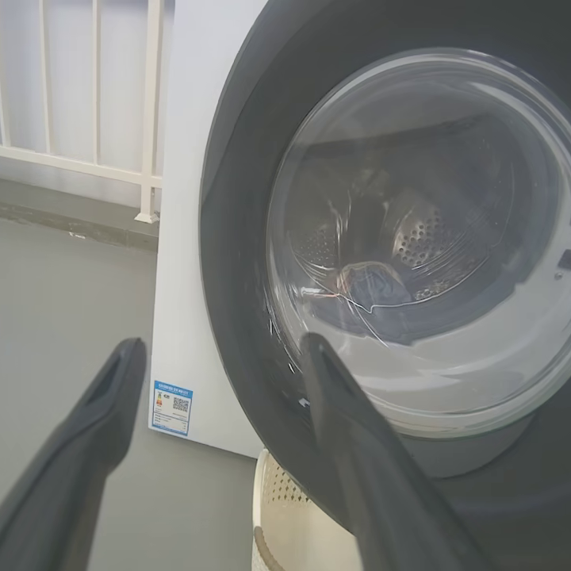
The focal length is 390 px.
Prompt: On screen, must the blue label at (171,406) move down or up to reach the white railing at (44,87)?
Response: Up.

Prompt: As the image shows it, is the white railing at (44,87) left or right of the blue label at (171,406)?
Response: Left.

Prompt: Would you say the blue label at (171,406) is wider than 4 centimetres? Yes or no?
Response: Yes.

